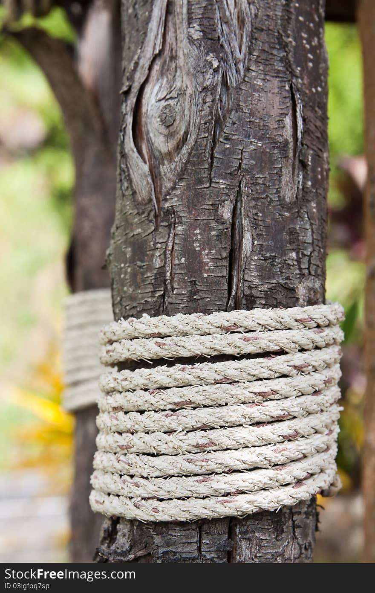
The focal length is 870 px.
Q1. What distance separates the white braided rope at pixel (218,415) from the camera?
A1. roughly 51.8 centimetres

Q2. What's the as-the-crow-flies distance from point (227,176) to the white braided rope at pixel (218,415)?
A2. roughly 14.8 centimetres

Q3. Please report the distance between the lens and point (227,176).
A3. roughly 54.6 centimetres

